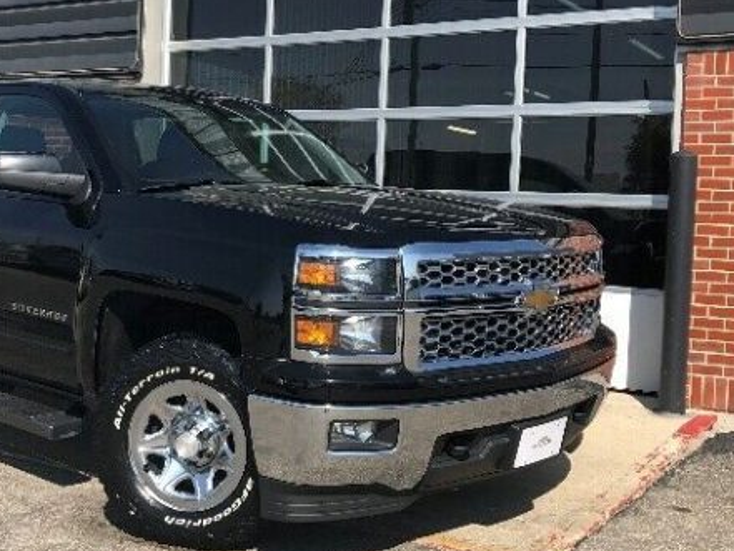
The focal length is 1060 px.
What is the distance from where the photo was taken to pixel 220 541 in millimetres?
4106

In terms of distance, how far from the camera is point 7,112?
204 inches

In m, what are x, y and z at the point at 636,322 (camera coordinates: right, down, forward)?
(1.88, 0.32, 7.61)

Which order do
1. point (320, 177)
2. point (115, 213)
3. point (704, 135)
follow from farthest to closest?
1. point (704, 135)
2. point (320, 177)
3. point (115, 213)

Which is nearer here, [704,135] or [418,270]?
[418,270]

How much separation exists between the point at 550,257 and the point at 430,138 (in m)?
4.39

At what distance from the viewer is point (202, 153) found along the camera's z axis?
4.87 metres

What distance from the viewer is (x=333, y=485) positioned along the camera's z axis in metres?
3.80

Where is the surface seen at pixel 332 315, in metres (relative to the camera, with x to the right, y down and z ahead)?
(-0.13, 0.14, 3.78)

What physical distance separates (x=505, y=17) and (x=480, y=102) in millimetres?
673

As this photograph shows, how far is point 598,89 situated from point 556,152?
1.81 feet

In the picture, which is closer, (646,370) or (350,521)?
(350,521)

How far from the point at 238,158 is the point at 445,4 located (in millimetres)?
4056

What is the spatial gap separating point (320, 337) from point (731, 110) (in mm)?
4388

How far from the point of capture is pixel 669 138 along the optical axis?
7.54 m

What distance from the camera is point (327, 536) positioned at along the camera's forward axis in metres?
4.45

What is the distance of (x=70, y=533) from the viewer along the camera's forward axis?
14.1 ft

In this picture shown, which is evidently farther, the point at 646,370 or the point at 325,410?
the point at 646,370

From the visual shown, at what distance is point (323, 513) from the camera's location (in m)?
3.84

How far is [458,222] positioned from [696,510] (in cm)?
196

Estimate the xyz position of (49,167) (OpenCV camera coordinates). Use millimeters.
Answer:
(-1374, -467, 4469)

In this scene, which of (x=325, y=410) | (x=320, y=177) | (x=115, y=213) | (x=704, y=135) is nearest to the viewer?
(x=325, y=410)

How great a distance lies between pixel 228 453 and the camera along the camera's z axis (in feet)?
13.3
